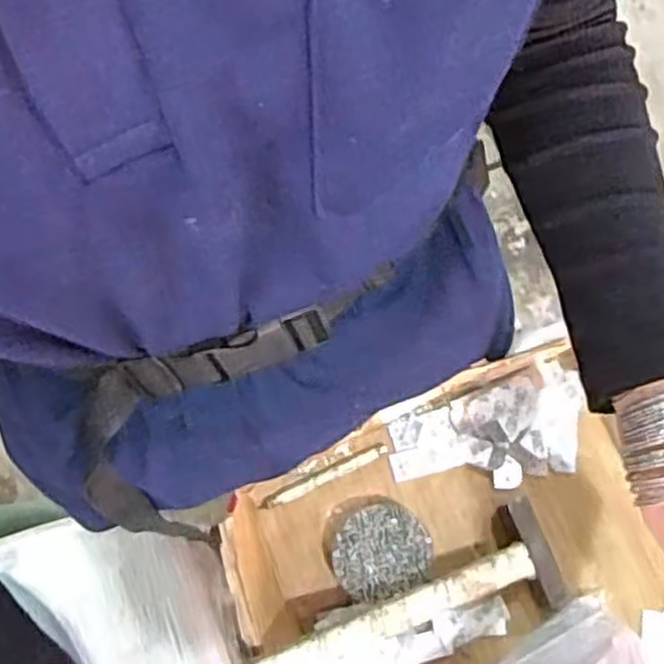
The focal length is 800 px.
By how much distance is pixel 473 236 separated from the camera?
1.344 ft

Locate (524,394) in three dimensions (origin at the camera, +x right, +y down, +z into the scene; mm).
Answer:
(121, 41, 495)

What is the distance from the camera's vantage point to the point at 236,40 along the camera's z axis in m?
0.186

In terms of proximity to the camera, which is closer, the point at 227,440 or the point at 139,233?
the point at 139,233

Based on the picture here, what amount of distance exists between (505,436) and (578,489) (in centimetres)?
5.7

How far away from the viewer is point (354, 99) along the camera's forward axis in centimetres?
20.8

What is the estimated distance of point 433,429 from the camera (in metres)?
0.498

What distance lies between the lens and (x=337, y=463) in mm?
497

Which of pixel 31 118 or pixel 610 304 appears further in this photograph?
pixel 610 304

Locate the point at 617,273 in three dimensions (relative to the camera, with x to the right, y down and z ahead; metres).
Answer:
(0.124, -0.025, 0.347)

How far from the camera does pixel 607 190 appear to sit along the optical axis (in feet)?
1.165

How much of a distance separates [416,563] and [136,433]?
0.635 feet

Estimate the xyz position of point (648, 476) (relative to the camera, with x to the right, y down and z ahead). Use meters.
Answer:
(0.126, 0.058, 0.309)

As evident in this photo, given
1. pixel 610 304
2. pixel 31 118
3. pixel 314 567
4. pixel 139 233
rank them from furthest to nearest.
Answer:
pixel 314 567 → pixel 610 304 → pixel 139 233 → pixel 31 118

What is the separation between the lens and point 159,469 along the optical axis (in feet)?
1.296

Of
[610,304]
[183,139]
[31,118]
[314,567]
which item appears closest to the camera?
[31,118]

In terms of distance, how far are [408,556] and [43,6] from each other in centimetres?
37.7

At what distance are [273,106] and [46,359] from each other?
15.8 cm

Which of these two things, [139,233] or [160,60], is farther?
[139,233]

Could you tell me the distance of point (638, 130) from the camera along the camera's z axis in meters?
0.348

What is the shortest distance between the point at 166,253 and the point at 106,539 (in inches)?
19.21

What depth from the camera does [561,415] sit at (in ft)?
1.629

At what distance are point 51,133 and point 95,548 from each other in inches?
21.55
